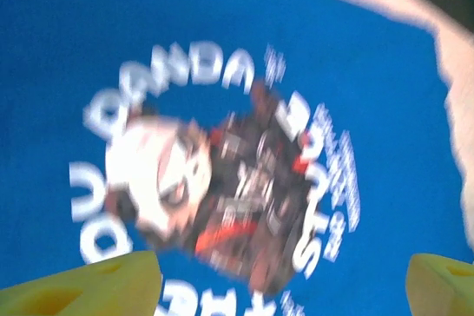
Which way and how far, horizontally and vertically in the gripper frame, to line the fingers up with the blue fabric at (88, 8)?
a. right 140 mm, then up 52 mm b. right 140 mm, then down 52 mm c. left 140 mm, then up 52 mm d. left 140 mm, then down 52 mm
c.
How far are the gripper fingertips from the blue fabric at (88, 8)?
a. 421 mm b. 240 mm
b.
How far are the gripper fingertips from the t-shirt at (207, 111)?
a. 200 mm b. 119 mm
a.
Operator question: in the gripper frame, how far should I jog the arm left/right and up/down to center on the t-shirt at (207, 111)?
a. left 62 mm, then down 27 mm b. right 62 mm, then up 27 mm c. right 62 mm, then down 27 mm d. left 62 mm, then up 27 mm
a.
